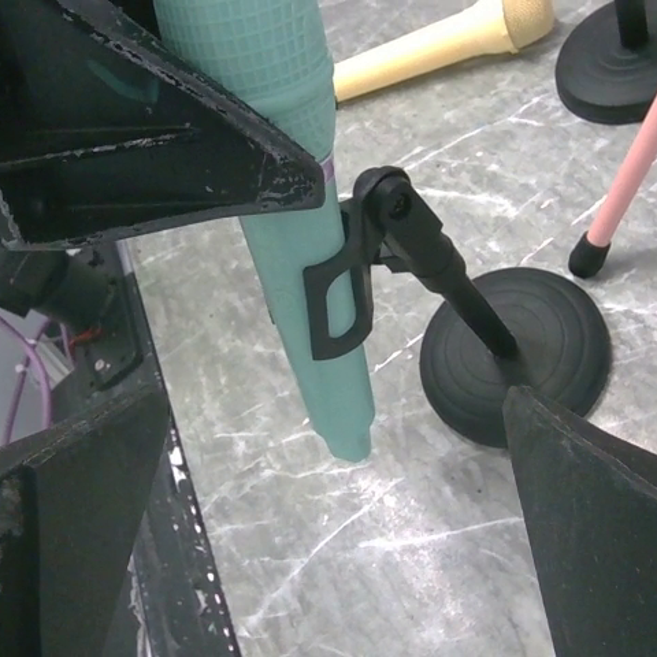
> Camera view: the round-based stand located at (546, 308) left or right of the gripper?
right
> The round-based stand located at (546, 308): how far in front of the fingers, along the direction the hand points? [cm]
approx. 15.5 cm
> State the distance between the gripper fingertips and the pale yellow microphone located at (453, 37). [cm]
approx. 41.8 cm
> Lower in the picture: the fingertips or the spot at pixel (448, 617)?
the spot at pixel (448, 617)
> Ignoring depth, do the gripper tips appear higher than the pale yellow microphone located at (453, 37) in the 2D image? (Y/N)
N
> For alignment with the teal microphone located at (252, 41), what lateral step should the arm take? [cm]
left 2.0 cm
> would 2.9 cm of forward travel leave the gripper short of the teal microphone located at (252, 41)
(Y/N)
Y
